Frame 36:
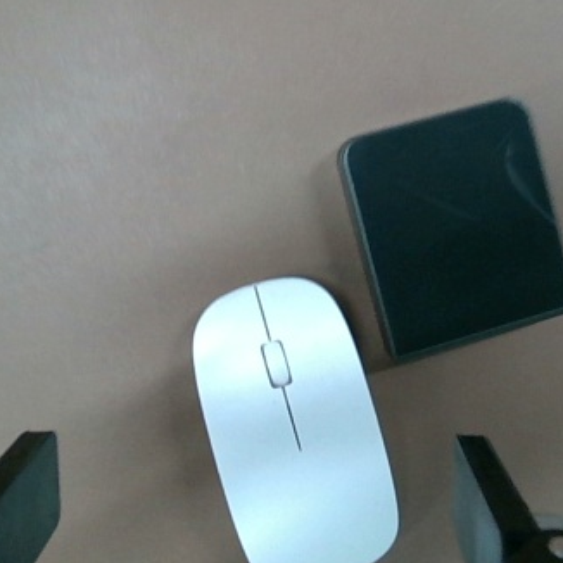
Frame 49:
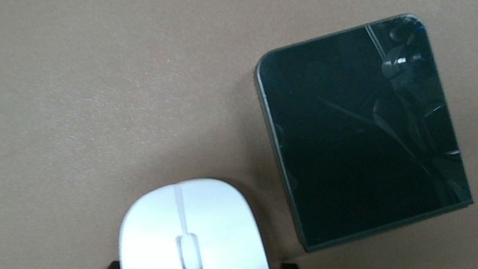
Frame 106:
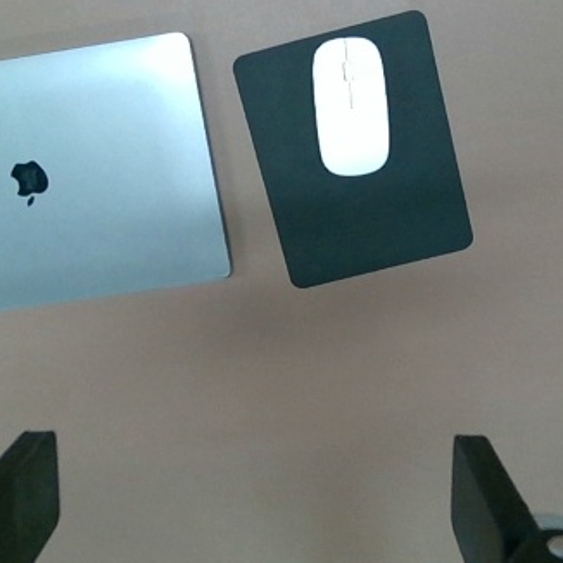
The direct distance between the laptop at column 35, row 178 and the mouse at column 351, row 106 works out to 27.2 cm.
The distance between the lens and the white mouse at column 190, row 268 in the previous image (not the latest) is 13.7 cm.
